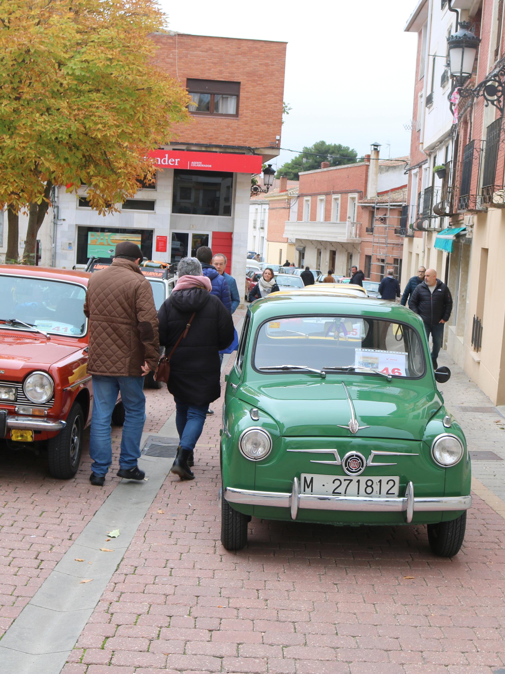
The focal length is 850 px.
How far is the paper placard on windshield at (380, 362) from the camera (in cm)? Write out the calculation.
Opposite edges: (354, 358), (407, 365)
Real span ≈ 40.1 cm
Span in pixels = √((407 − 354)² + (365 − 358)²) = 53 px
Distance from the camera = focal length × real span ÷ span in pixels = 850 × 40.1 ÷ 53 = 643.1 cm
